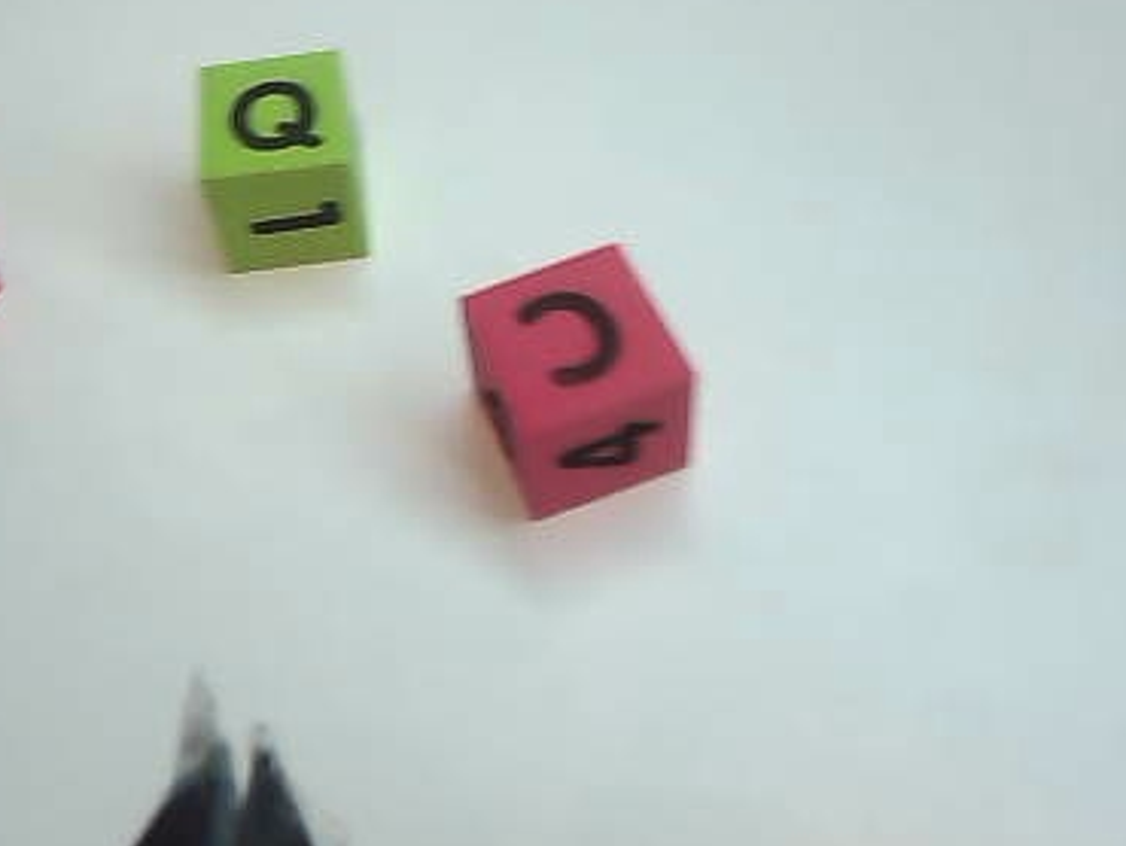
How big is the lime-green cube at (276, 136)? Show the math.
Actual span ~ 7.0 cm
Edge pixels: (267, 58), (292, 263)
Span in the image = sqrt((292 - 267)**2 + (263 - 58)**2) = 207 px
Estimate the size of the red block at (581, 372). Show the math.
Actual span ~ 6.6 cm
Edge pixels: (544, 270), (623, 484)
Span in the image = sqrt((623 - 544)**2 + (484 - 270)**2) = 228 px
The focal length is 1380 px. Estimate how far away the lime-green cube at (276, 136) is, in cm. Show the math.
Distance from the camera = focal length * actual span / span in the image = 1380 * 7.0 / 207 = 46.7 cm
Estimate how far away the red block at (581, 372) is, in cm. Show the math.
Distance from the camera = focal length * actual span / span in the image = 1380 * 6.6 / 228 = 39.9 cm
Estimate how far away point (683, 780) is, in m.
0.356
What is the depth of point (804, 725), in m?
0.361
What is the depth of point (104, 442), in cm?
44.2
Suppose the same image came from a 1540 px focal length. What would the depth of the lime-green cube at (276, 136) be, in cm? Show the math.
Distance from the camera = focal length * actual span / span in the image = 1540 * 7.0 / 207 = 52.1 cm
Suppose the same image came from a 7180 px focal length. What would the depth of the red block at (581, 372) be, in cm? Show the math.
Distance from the camera = focal length * actual span / span in the image = 7180 * 6.6 / 228 = 207.8 cm
